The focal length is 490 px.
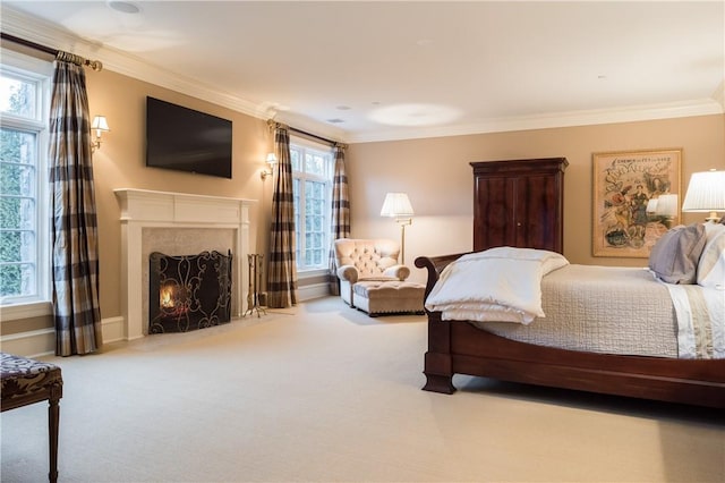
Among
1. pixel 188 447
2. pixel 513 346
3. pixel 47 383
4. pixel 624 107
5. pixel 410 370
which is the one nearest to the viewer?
pixel 47 383

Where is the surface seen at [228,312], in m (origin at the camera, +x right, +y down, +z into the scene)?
(-1.54, 0.81, 5.58)

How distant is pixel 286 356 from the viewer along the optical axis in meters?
4.04

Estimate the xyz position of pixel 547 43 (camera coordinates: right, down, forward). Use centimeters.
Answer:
(161, -172, 423)

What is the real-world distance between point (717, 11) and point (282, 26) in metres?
3.29

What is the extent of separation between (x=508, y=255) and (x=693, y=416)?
1.40 metres

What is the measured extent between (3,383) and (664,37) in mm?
5032

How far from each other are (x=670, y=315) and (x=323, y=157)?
19.9 ft

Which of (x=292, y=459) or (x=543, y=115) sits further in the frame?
(x=543, y=115)

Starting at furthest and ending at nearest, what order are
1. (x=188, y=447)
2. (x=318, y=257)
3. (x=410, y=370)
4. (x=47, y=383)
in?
(x=318, y=257), (x=410, y=370), (x=188, y=447), (x=47, y=383)

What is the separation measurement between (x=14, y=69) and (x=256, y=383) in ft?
10.4

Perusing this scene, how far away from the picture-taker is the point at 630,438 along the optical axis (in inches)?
96.7

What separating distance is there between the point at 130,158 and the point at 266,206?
210cm

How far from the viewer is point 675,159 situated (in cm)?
619

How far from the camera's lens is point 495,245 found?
21.6 feet

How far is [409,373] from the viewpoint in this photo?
11.8ft

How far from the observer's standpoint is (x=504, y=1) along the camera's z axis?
3.46 meters

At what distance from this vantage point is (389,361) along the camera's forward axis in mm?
3945

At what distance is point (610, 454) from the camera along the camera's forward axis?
7.47ft

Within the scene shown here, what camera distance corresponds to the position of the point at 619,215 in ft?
21.3

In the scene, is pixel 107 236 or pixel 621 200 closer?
pixel 107 236

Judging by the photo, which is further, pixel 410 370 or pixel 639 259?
pixel 639 259

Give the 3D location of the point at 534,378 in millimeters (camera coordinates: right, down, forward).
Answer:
(1045, 831, 2969)
